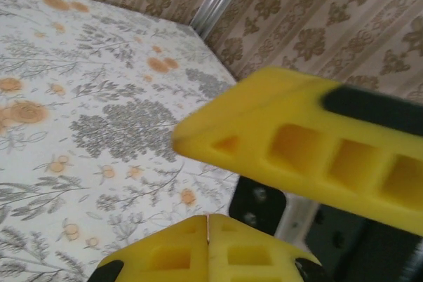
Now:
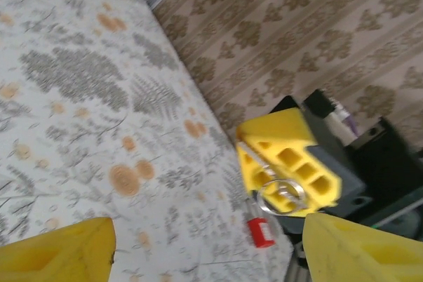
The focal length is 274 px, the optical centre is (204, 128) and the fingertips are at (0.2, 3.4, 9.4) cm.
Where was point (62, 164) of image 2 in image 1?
[114, 238]
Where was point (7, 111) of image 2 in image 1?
[56, 188]
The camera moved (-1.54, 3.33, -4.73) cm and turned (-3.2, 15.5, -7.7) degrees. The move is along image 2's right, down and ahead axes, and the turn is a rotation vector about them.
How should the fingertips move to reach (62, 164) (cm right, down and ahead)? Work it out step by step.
Match in image 1: (114, 238)
Lens distortion: small
Without the rotation = (114, 238) rotated by (3.2, -15.5, 7.7) degrees = (9, 215)
Parallax in x = 9 - 62 = -53 px
Pixels from centre = 9 - 204 = -195 px
Depth = (focal length * move right - pixels from centre * move ahead) / parallax = (274 * (-1.54) - (-195) * (-4.73)) / (-53) = (-421.96 - 922.35) / (-53) = -1344.31 / (-53) = 25.4 cm
Right of the camera = (x - centre x) * depth / focal length = (62 - 204) * 25.4 / 274 = -13.2 cm
Down from the camera = (y - centre y) * depth / focal length = (164 - 128) * 25.4 / 274 = 3.3 cm
Offset = (right, down, depth) - fingertips = (-13.2, 3.3, 25.4) - (0.2, 3.4, 9.4) = (-13.4, -0.1, 16.0) cm
If I closed now, would that point be between the fingertips? no
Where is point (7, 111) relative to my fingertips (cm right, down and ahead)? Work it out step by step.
Match in image 1: (56, 188)
Lens distortion: small
Without the rotation = (56, 188) rotated by (3.2, -15.5, 7.7) degrees = (-65, 153)
Parallax in x = -65 - 7 = -72 px
Pixels from centre = -65 - 204 = -269 px
Depth = (focal length * move right - pixels from centre * move ahead) / parallax = (274 * (-1.54) - (-269) * (-4.73)) / (-72) = (-421.96 - 1272.37) / (-72) = -1694.33 / (-72) = 23.5 cm
Right of the camera: about -17.1 cm
Down from the camera: about -1.5 cm
Offset = (right, down, depth) - fingertips = (-17.1, -1.5, 23.5) - (0.2, 3.4, 9.4) = (-17.3, -4.9, 14.1) cm
If I closed now, would that point be between the fingertips? no
